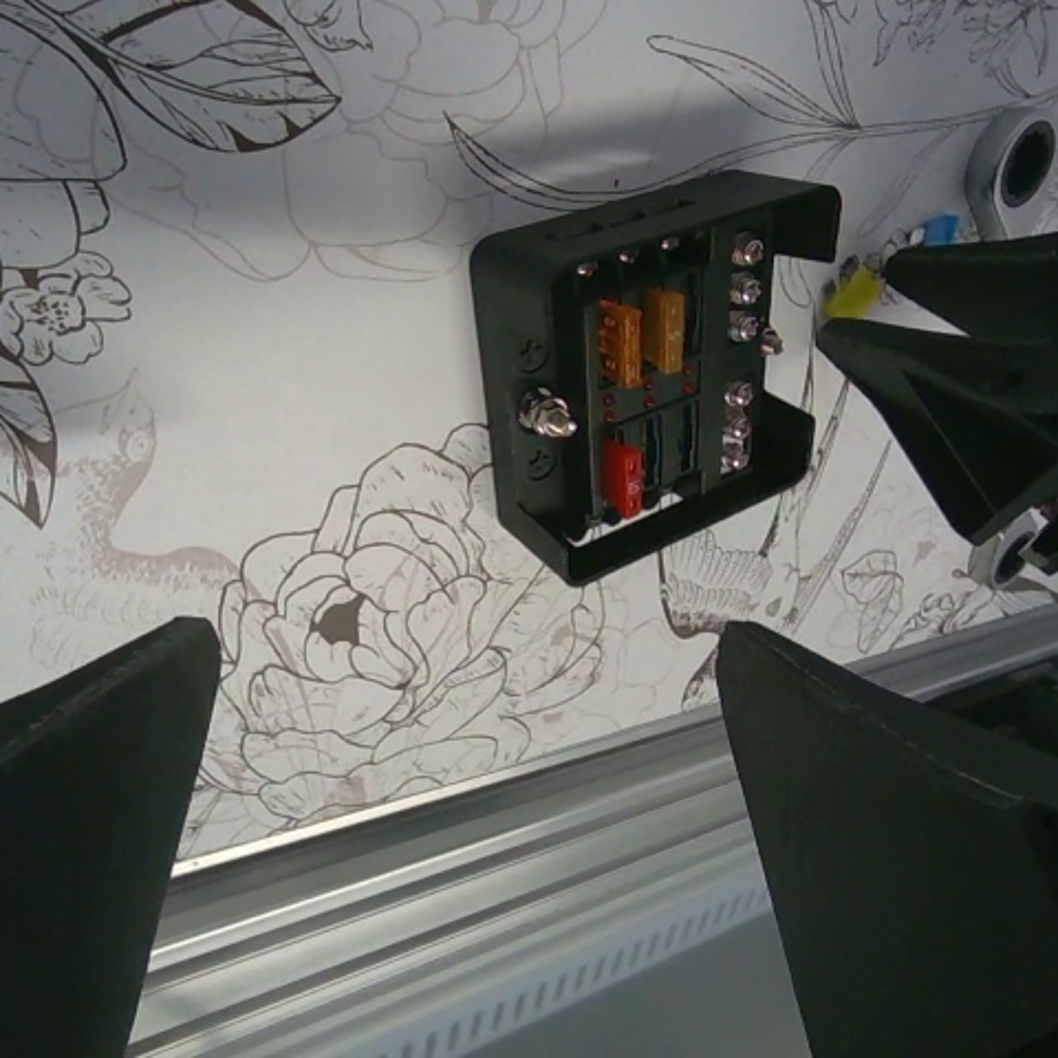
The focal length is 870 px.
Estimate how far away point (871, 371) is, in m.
0.263
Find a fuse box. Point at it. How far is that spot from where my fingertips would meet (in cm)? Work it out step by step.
Where the fingertips would meet: at (438, 636), depth ≈ 15.0 cm
Fuse box: at (514, 309), depth ≈ 19.2 cm
Forward = object depth − fingertip depth = 19.2 − 15.0 = 4.2 cm
Right of the fingertips ≈ 1.5 cm
Down from the fingertips ≈ -6.7 cm
Straight-line distance = √(forward² + right² + down²) = √(4.2² + 1.5² + (-6.7)²) = 8.0 cm
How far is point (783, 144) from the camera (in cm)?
23.6
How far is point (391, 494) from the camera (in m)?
0.223
